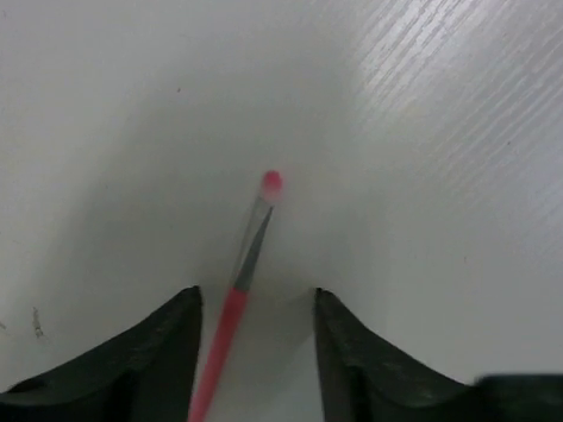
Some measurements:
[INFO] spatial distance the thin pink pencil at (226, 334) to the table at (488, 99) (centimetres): 10.7
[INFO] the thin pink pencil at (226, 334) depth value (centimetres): 15.3
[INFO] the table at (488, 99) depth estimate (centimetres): 13.0
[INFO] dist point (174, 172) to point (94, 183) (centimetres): 2.6
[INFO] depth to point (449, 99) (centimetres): 13.1
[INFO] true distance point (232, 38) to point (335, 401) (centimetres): 9.8
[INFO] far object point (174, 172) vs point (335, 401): point (174, 172)
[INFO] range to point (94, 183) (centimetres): 14.4
